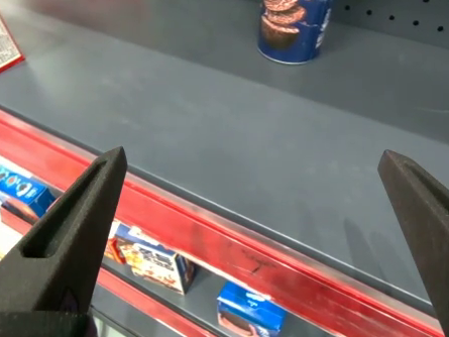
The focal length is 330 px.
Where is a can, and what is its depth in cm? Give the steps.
Position in the image: (297, 7)
Endpoints: (261, 21), (325, 27)
Span in pixels = √((325 − 261)² + (27 − 21)²) = 64 px
Physical span ≈ 6.8 cm
Depth = focal length × physical span / span in pixels = 330 × 6.8 / 64 = 35.1 cm
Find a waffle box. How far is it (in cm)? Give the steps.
Position in the image: (157, 264)
Endpoints: (116, 238), (188, 284)
Span in pixels = √((188 − 116)² + (284 − 238)²) = 85 px
Physical span ≈ 14.6 cm
Depth = focal length × physical span / span in pixels = 330 × 14.6 / 85 = 56.7 cm
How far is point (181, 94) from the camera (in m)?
0.338
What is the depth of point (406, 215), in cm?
10.7
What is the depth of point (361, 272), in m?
0.232
